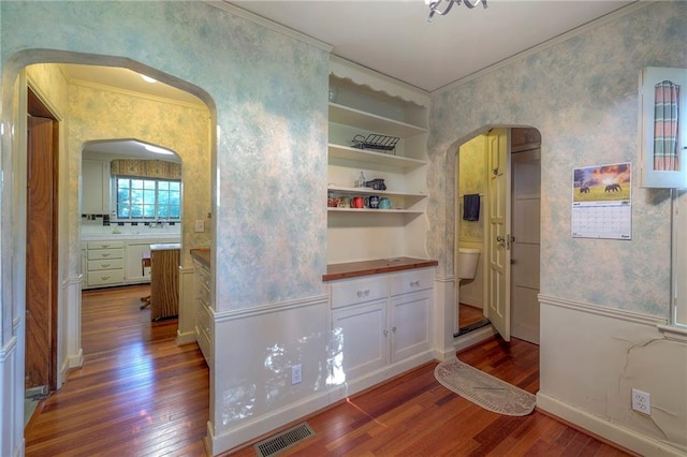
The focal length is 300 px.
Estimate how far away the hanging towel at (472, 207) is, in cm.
412.9
